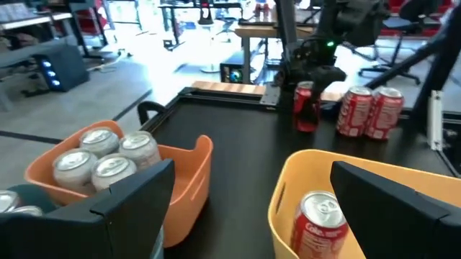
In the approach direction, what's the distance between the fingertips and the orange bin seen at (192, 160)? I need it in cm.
34.2 cm.
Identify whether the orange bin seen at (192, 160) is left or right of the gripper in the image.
Left.
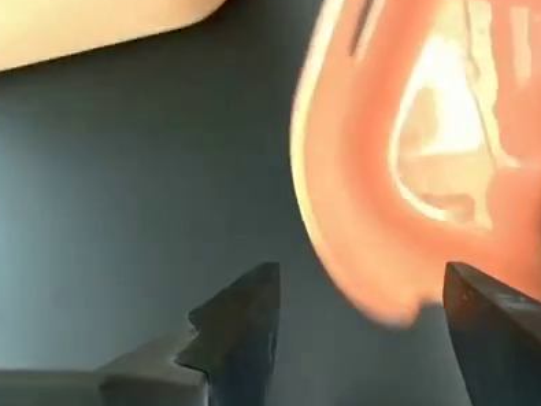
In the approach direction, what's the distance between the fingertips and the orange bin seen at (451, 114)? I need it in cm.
11.0 cm.
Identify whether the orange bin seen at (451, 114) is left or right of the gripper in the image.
Right.
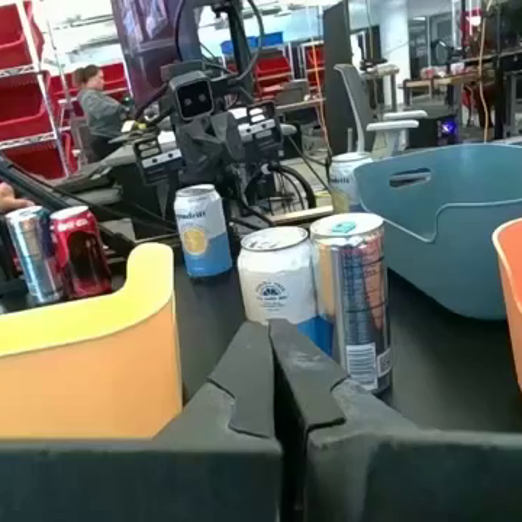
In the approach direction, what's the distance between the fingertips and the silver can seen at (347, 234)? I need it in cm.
22.1 cm.
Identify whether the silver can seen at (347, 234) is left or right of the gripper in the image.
Right.
